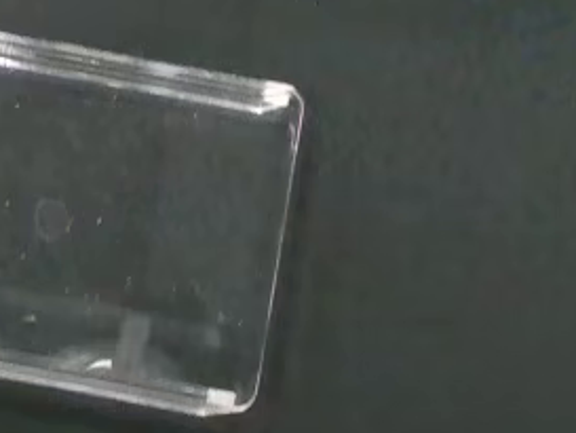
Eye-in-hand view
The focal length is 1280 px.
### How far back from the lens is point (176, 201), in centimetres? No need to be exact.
35

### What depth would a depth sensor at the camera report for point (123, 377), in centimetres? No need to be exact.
33

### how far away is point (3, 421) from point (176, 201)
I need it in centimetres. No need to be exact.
8

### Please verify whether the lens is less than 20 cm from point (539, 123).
No.

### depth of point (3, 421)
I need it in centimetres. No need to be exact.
32

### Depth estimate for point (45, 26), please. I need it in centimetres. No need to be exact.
37

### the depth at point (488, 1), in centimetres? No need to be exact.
39

